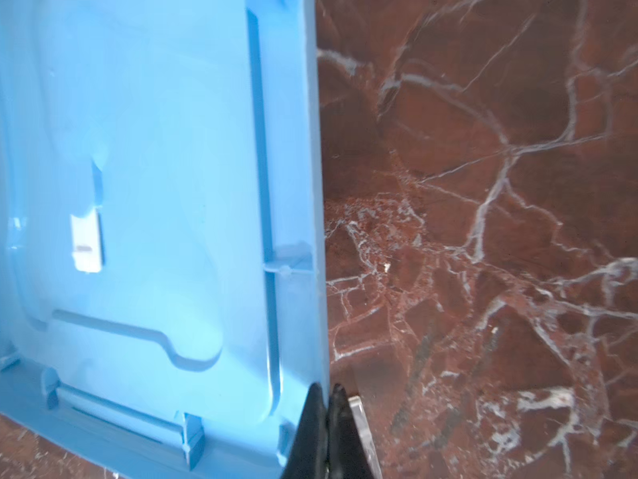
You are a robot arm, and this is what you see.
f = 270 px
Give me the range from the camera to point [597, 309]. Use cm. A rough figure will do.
22cm
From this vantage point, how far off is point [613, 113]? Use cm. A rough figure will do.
20cm
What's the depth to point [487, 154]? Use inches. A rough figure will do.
8in
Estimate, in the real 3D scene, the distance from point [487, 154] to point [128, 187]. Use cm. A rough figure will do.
23cm
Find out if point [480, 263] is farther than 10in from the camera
Nope
